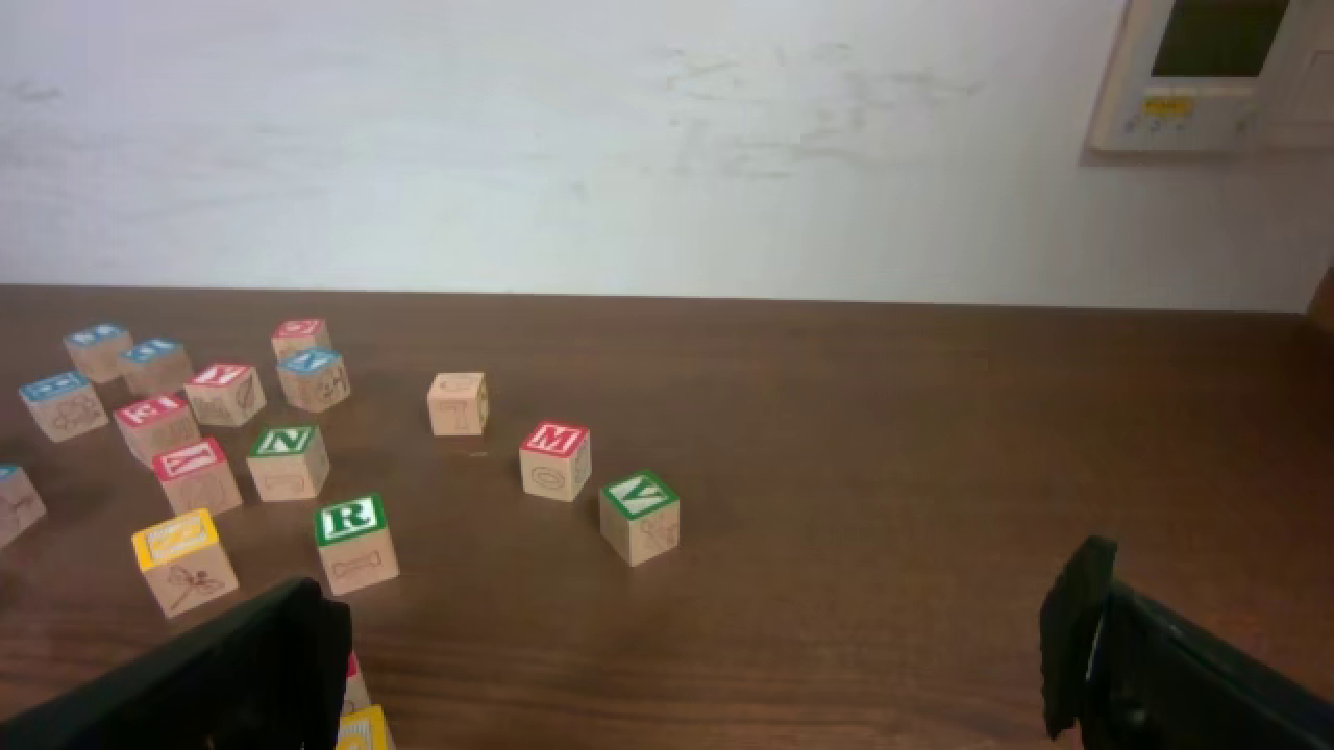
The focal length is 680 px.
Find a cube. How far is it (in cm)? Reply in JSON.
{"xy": [63, 398], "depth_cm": 42.0}
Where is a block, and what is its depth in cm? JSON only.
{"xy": [188, 571], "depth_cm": 30.4}
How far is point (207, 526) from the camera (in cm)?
31.3
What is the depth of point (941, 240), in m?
0.595
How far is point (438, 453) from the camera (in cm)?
41.7
